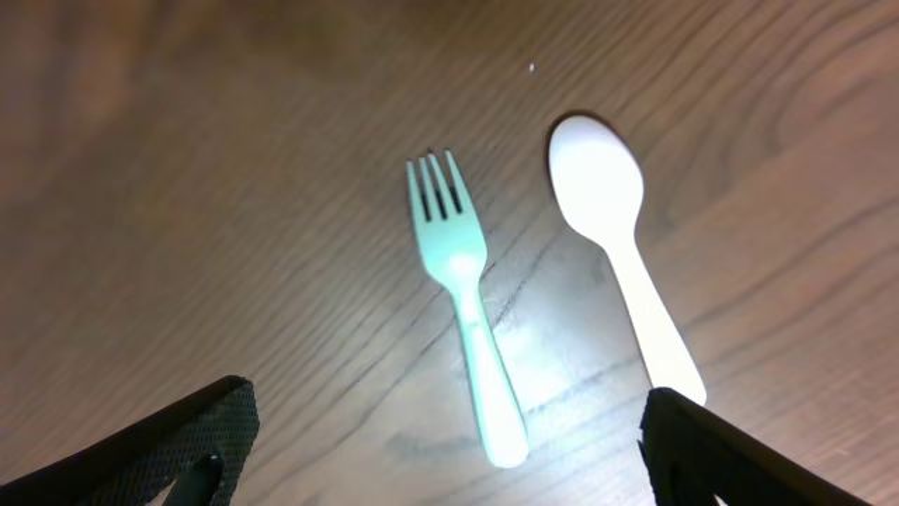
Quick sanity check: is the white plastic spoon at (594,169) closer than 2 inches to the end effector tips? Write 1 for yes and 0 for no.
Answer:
0
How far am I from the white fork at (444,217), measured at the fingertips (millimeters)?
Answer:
94
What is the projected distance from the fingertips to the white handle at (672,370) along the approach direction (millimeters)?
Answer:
105
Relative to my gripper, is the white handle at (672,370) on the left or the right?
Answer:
right
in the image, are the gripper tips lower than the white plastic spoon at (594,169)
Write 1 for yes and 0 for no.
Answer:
1
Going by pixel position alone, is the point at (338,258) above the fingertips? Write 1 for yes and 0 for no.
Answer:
1
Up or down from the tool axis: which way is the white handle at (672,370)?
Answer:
down
